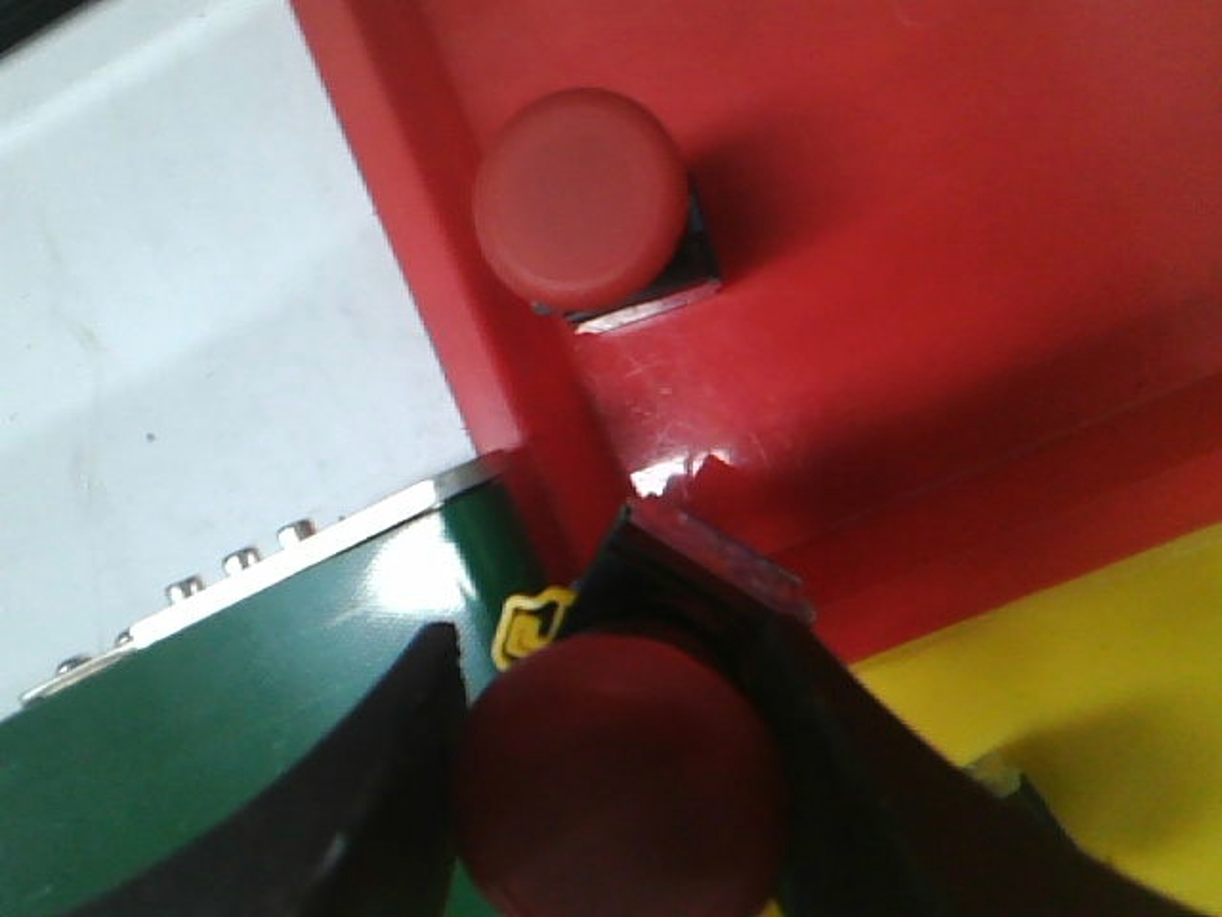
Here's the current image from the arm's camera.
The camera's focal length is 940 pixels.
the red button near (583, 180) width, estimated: 0.04 metres.
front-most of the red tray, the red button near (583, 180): The red button.
